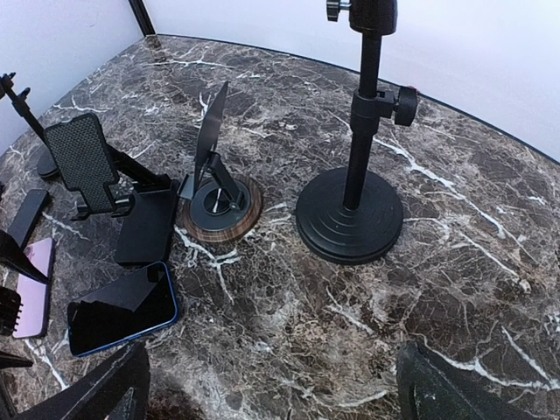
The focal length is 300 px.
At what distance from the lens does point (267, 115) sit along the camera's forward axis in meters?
0.418

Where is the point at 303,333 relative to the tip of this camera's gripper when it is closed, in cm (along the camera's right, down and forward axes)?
(2.7, 5.6, 15.6)

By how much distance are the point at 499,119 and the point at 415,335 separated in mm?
360

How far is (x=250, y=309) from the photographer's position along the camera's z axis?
270 millimetres

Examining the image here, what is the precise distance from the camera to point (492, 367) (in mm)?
196

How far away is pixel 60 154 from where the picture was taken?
0.223 m

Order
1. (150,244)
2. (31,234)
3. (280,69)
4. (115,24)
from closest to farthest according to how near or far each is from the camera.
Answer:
1. (150,244)
2. (31,234)
3. (280,69)
4. (115,24)

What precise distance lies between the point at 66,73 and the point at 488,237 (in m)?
0.972

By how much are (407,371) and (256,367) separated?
0.182 m

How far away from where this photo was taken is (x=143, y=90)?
0.534 meters

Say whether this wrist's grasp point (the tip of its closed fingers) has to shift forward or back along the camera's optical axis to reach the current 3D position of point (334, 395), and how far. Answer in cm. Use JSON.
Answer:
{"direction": "forward", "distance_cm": 12.1}

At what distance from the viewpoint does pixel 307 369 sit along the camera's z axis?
0.759 ft

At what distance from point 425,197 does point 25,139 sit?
836mm

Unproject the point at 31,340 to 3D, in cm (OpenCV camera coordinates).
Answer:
(-30.7, 16.6, 27.4)

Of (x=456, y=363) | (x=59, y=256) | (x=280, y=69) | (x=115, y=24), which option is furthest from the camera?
(x=115, y=24)

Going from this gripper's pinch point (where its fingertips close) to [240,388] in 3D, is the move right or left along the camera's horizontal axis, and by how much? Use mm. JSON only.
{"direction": "left", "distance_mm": 28}

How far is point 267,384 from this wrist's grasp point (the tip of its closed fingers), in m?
0.167

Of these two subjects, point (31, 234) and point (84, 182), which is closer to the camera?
point (84, 182)

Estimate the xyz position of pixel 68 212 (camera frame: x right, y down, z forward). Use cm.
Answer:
(-30.6, 0.2, 38.2)

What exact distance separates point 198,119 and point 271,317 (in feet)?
1.043

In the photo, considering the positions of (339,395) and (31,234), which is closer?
(339,395)

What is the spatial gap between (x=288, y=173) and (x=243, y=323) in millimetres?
178

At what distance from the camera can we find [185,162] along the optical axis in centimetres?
39.2

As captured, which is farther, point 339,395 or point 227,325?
point 227,325

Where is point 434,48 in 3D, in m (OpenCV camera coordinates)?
(0.241, -0.240, 0.355)

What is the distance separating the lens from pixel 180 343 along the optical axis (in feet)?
0.850

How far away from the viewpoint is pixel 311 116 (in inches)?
15.82
